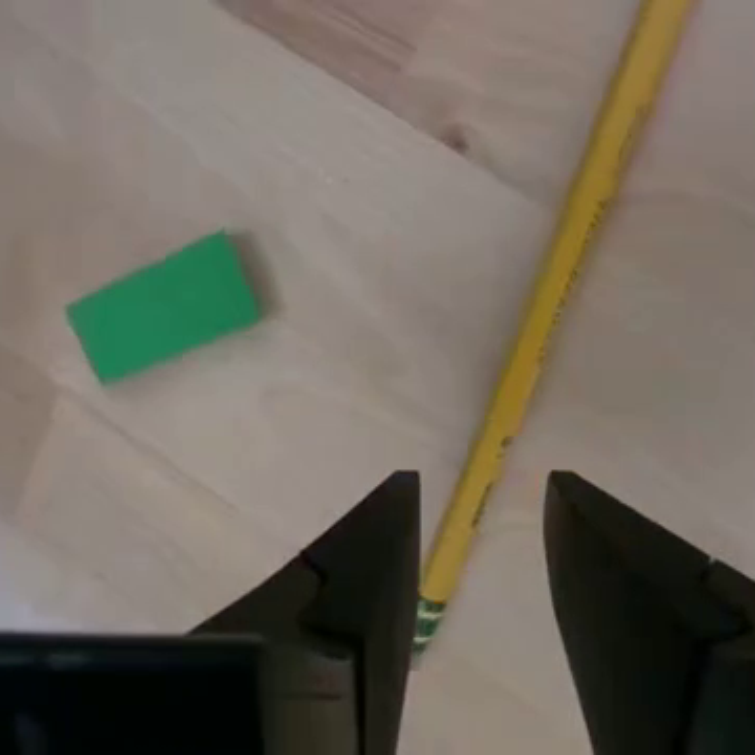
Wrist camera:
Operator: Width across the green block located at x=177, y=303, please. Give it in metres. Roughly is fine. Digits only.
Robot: 0.02
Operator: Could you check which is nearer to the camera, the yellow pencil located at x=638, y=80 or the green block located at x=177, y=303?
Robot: yellow pencil
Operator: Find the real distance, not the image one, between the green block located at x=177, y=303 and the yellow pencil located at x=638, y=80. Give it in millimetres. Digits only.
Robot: 100
